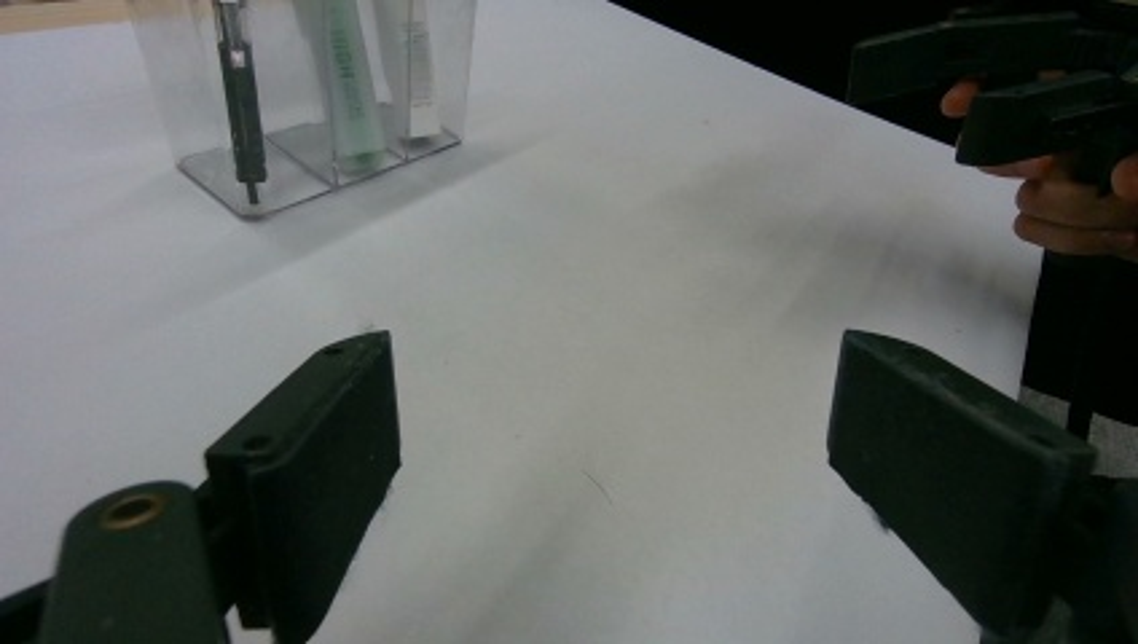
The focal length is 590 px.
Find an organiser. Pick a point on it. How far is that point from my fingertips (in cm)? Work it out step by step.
Where the fingertips would meet: pixel (618, 361), depth ≈ 11.4 cm
Organiser: pixel (309, 87), depth ≈ 22.4 cm
Ahead = object depth - fingertip depth = 22.4 - 11.4 = 11.0 cm
Right of the fingertips ≈ -10.9 cm
Down from the fingertips ≈ -9.8 cm
Straight-line distance = √(ahead² + right² + down²) = √(11.0² + (-10.9)² + (-9.8)²) = 18.3 cm
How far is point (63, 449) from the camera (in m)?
0.16
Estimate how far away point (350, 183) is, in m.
0.27
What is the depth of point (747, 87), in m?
0.48
